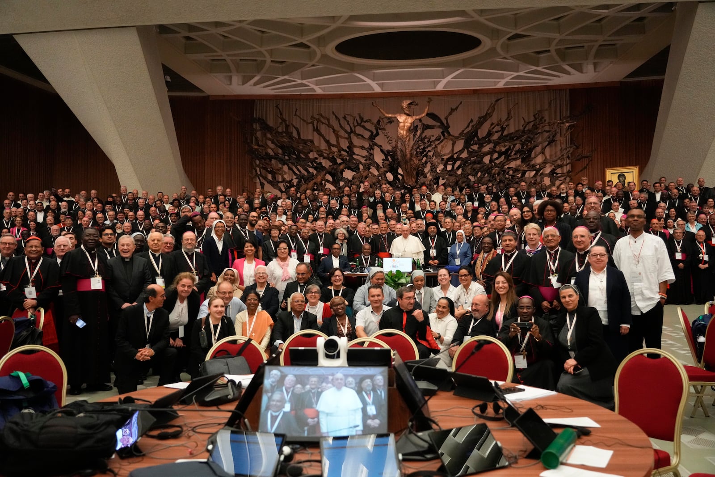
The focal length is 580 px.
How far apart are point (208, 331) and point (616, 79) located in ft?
66.4

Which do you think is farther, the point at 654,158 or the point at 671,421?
the point at 654,158

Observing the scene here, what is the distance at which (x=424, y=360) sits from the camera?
10.8 feet

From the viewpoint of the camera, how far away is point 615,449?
2.27m

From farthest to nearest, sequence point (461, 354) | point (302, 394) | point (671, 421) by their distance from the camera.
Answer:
1. point (461, 354)
2. point (671, 421)
3. point (302, 394)

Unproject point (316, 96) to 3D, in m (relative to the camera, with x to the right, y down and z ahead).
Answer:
(-1.60, -5.54, 22.77)

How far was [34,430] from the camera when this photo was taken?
2.02 meters

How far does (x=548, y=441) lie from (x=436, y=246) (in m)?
8.14

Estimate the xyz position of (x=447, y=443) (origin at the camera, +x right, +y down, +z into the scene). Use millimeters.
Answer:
(332, 753, 2137)

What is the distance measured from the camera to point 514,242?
5.96 metres

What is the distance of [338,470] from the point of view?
1884 mm

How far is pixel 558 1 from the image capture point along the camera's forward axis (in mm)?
12953

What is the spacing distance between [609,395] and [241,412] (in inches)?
108

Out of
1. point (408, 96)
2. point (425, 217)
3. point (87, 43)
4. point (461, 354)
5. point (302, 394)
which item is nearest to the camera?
point (302, 394)

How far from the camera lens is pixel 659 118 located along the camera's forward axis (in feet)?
50.4

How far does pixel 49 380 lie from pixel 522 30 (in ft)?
49.3

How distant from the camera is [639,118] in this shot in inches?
876

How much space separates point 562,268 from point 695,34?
35.8 feet

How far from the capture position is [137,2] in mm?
13211

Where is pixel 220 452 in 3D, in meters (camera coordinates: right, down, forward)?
(-0.48, 0.75, 2.04)

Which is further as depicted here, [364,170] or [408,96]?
[408,96]

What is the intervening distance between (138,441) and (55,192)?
53.6 feet

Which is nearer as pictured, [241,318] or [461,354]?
[461,354]
